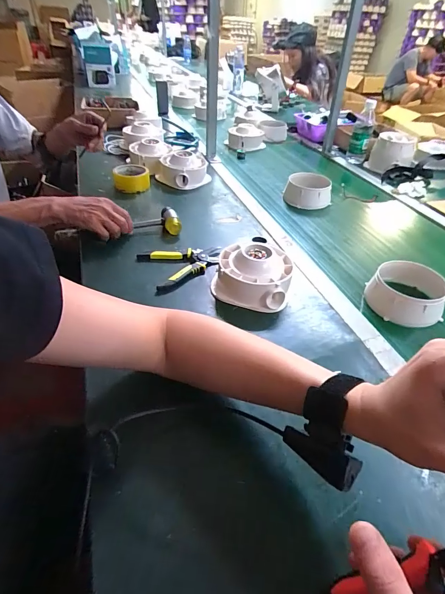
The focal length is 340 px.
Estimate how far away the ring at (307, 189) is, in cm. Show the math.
Edges: (283, 191), (331, 191)
True span ≈ 12.9 cm
Apparent span = 331 - 283 = 48 px
Distance from the camera = focal length * true span / apparent span = 340 * 12.9 / 48 = 91.4 cm
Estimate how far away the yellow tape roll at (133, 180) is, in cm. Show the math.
Edges: (112, 179), (150, 179)
True span ≈ 9.8 cm
Apparent span = 150 - 112 = 38 px
Distance from the camera = focal length * true span / apparent span = 340 * 9.8 / 38 = 87.7 cm
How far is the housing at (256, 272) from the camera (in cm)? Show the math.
Edges: (213, 278), (292, 278)
True span ≈ 13.7 cm
Apparent span = 292 - 213 = 79 px
Distance from the camera = focal length * true span / apparent span = 340 * 13.7 / 79 = 59.0 cm
